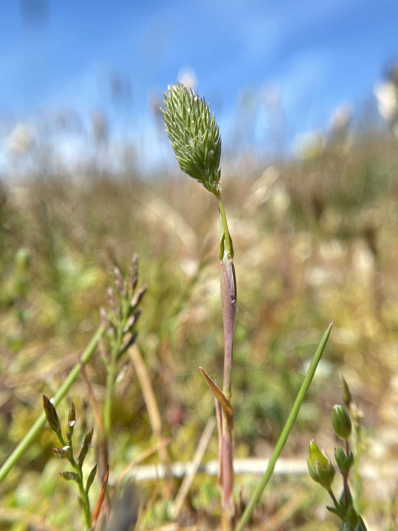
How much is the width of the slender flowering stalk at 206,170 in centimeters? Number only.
0.2
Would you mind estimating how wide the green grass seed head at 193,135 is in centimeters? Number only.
0.7
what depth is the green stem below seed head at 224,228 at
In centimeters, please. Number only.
6.4
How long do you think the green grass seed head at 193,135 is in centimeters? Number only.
1.5
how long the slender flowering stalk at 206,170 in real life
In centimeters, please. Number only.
6.0
